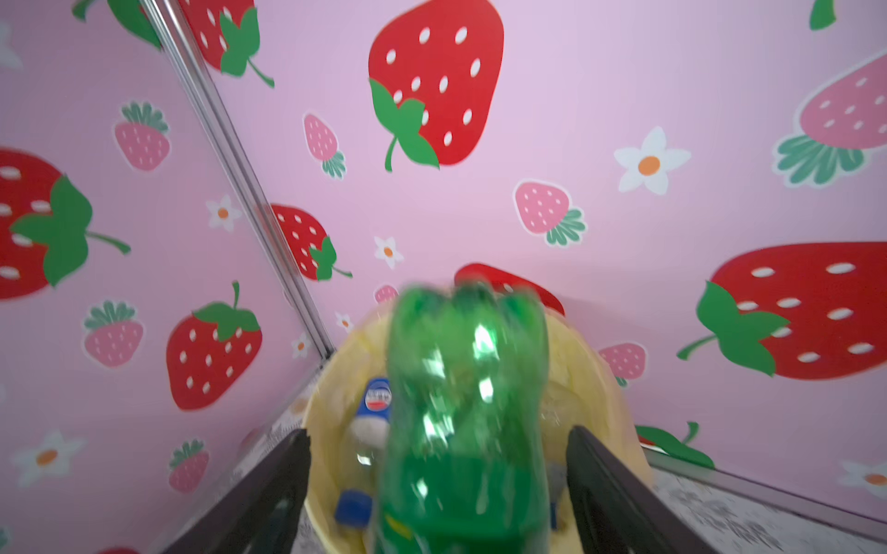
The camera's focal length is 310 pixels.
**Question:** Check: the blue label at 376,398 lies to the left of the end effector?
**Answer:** Yes.

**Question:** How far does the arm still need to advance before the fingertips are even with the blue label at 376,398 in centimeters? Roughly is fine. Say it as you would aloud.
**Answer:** Sixteen centimetres.

